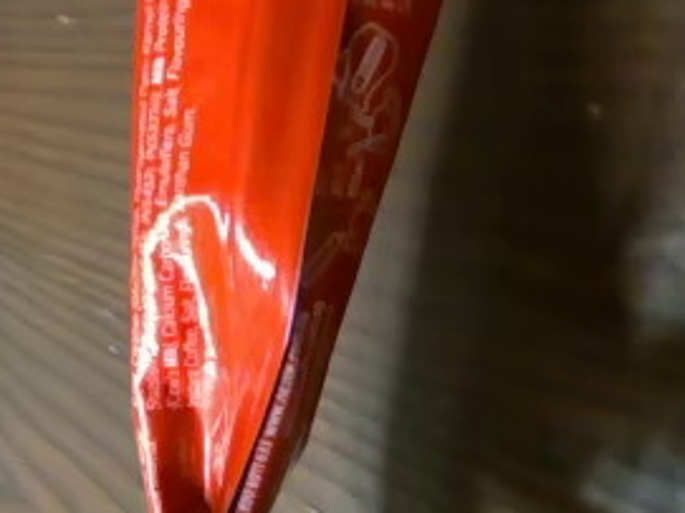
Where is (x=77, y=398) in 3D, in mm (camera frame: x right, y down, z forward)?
(-56, 30, 166)

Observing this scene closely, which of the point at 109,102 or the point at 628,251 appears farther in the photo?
the point at 109,102

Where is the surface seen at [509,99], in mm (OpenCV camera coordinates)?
(18, -17, 99)

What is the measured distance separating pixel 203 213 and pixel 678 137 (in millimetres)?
48

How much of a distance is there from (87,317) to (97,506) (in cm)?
4.1

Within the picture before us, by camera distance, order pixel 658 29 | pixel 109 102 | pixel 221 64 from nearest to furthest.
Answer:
pixel 221 64, pixel 658 29, pixel 109 102

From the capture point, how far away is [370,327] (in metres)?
0.11

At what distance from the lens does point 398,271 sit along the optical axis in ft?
0.36

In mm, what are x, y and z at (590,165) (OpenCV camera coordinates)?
(25, -9, 93)

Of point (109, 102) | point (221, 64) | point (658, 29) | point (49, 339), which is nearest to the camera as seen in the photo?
point (221, 64)

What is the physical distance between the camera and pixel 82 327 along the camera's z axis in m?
0.16

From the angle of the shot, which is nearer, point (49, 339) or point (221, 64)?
point (221, 64)

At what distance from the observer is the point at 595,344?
0.309 ft

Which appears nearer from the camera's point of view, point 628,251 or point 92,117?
point 628,251

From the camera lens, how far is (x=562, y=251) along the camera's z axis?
0.315ft

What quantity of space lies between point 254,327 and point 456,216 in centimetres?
4.3

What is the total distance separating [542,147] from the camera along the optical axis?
0.10 m

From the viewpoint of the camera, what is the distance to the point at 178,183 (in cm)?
6.9

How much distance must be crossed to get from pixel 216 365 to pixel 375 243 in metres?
0.05

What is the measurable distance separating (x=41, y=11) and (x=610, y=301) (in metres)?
0.12

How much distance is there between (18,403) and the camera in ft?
0.61

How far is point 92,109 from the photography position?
0.501 feet
